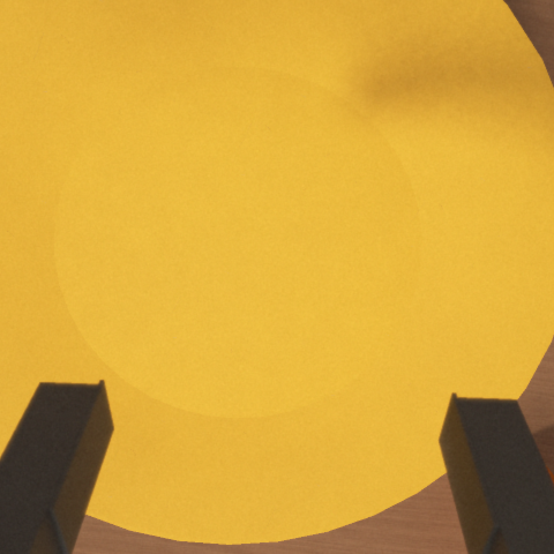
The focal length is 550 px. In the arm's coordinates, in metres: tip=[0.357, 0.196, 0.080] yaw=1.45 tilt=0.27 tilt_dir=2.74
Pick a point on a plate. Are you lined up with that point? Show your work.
Plate: pixel (231, 239)
Going straight down, the gripper lands at: (259, 232)
Gap right in the picture ~ -0.012 m
Gap up in the picture ~ -0.003 m
Picture right, in the arm's axes = (cos(yaw), sin(yaw)) = (cos(1.45), sin(1.45)) = (0.121, 0.993)
Picture up, in the arm's axes = (-sin(yaw), cos(yaw)) = (-0.993, 0.121)
Move = gap right * picture right + gap up * picture up = -0.012 * (0.121, 0.993) + (-0.003) * (-0.993, 0.121) = (0.002, -0.012) m
Target = tip + move = (0.357, 0.196) + (0.002, -0.012) = (0.359, 0.184) m
Length of the move = sqrt(0.002**2 + (-0.012)**2) = 0.012 m
Lined up (within 0.02 m)? 0.012 < 0.02, so yes
